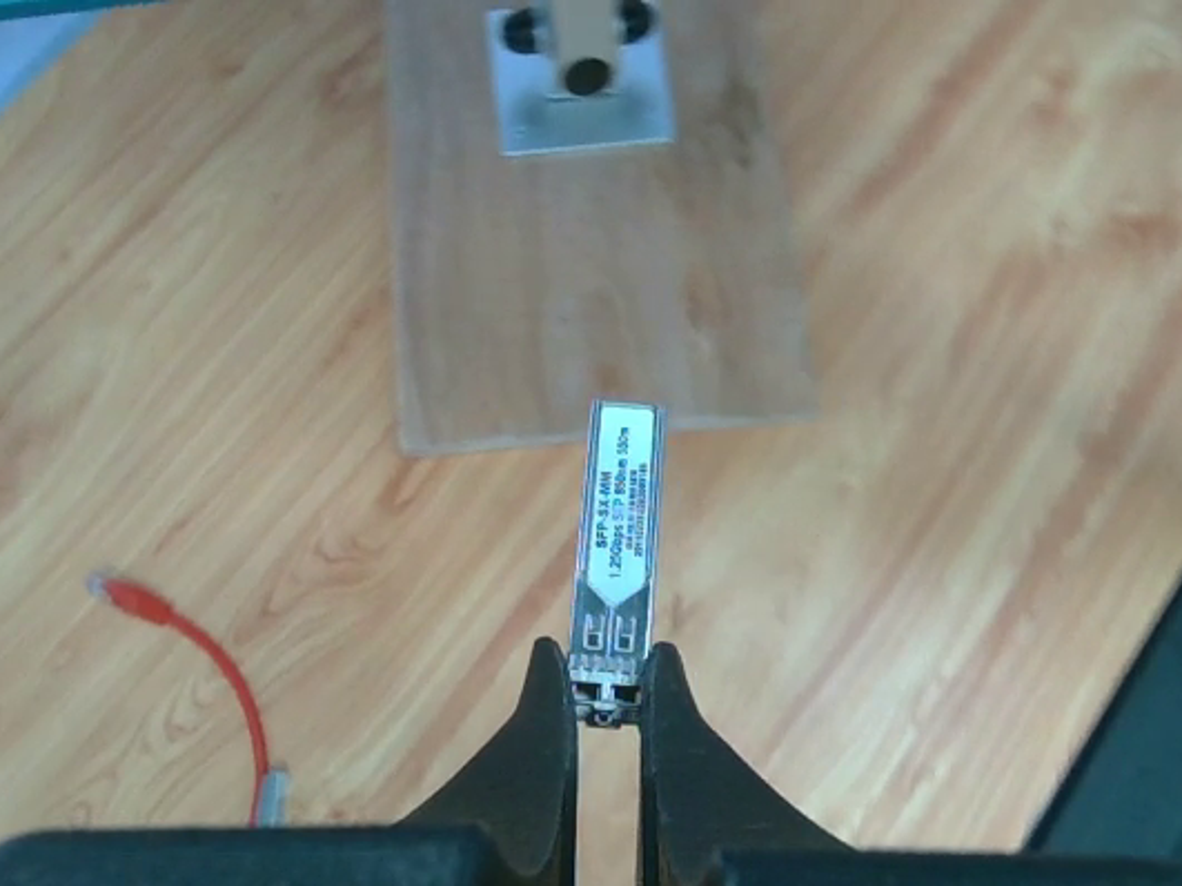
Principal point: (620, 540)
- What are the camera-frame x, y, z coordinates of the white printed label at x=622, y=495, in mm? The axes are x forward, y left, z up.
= [144, 0, 8]
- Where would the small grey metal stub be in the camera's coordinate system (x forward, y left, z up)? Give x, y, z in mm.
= [494, 46, 240]
